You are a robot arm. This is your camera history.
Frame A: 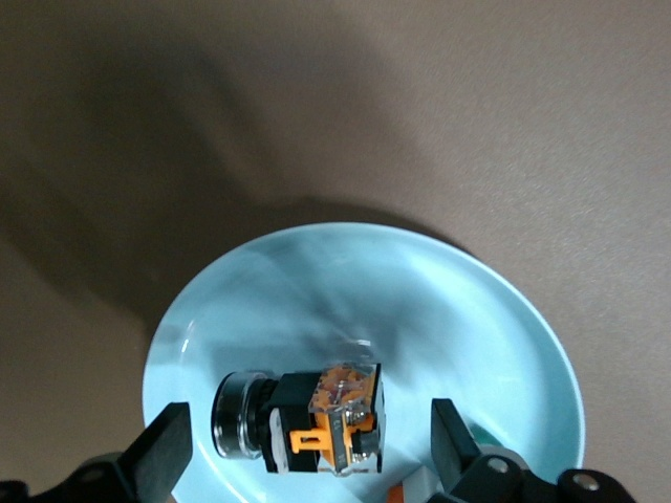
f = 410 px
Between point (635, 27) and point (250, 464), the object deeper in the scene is point (250, 464).
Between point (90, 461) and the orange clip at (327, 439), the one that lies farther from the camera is the orange clip at (327, 439).
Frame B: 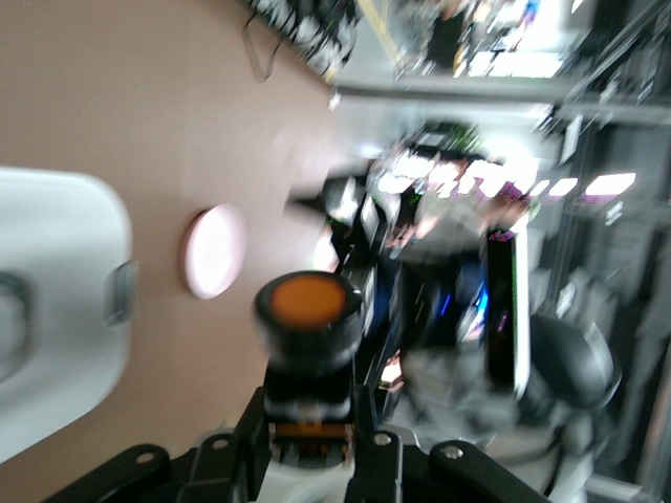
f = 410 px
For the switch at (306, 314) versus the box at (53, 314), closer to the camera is the switch.
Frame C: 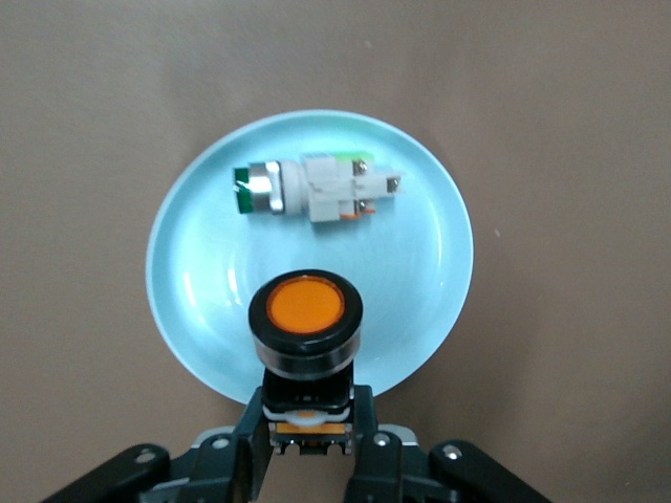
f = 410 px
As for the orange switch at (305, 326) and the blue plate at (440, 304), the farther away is the blue plate.
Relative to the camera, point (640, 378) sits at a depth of 344 mm.
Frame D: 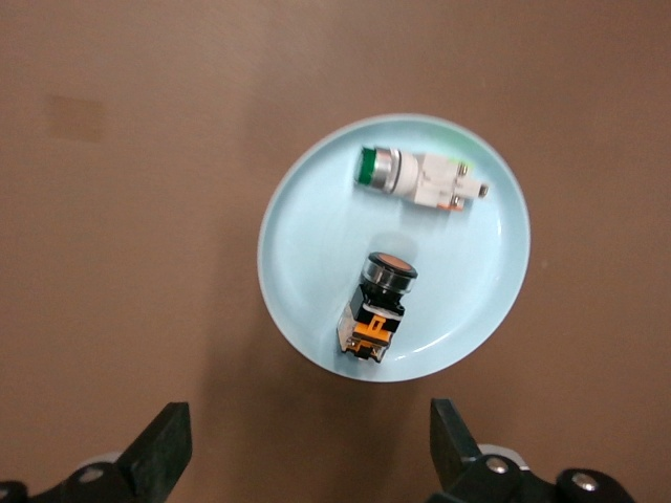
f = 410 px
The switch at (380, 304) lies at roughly 260 mm from the camera.
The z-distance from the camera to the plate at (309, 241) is 274 mm.
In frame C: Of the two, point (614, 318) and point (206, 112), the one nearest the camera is point (206, 112).
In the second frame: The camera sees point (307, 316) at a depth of 123 mm.
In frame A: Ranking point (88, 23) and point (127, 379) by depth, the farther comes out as point (127, 379).
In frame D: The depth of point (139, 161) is 250 mm.
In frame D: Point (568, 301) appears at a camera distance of 318 mm.
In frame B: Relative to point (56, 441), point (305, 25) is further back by 562 mm.
